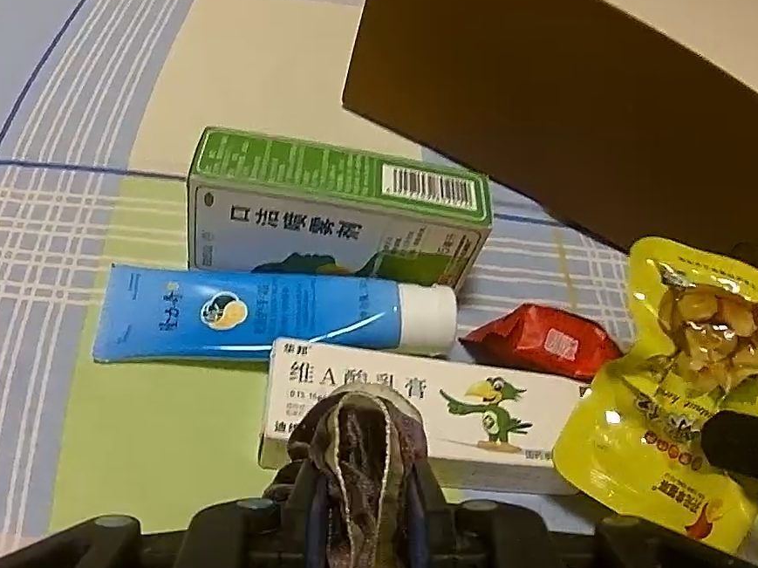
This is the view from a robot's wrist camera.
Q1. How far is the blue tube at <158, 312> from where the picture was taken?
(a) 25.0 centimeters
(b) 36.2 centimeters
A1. (a)

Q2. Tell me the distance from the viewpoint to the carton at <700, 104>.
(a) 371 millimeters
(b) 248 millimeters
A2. (b)

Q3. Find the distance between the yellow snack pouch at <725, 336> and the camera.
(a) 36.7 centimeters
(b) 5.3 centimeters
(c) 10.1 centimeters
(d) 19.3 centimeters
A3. (d)

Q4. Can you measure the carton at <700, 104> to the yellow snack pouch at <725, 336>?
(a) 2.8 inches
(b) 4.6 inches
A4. (b)

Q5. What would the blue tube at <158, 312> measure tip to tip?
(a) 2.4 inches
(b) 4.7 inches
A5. (b)

